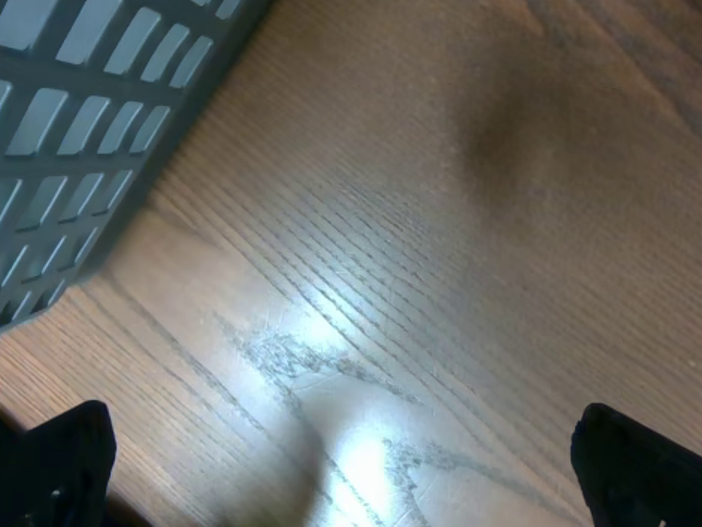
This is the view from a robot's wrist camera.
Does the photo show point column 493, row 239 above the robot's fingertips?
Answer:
Yes.
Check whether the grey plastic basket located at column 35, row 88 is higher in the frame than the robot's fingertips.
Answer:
Yes.
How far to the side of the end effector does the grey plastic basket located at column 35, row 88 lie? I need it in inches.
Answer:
Left by 3.6 inches.
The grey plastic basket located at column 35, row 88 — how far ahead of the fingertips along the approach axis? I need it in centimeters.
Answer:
8.2 centimeters.
